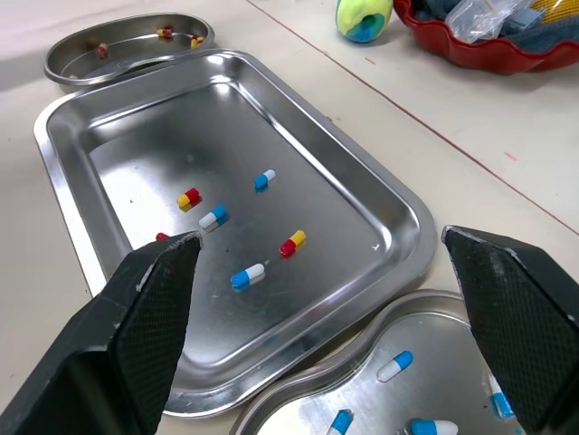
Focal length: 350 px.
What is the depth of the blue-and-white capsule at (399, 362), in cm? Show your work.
Real span ≈ 2.3 cm
Edge pixels: (378, 378), (411, 354)
Span in pixels = sqrt((411 - 378)^2 + (378 - 354)^2) = 41 px
Distance = focal length * real span / span in pixels = 350 * 2.3 / 41 = 19.6 cm
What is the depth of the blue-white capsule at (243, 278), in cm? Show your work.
Real span ≈ 2.3 cm
Edge pixels: (231, 284), (263, 269)
Span in pixels = sqrt((263 - 231)^2 + (284 - 269)^2) = 35 px
Distance = focal length * real span / span in pixels = 350 * 2.3 / 35 = 23.0 cm
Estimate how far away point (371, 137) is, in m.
0.31
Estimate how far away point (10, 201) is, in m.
0.26
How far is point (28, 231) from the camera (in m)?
0.25
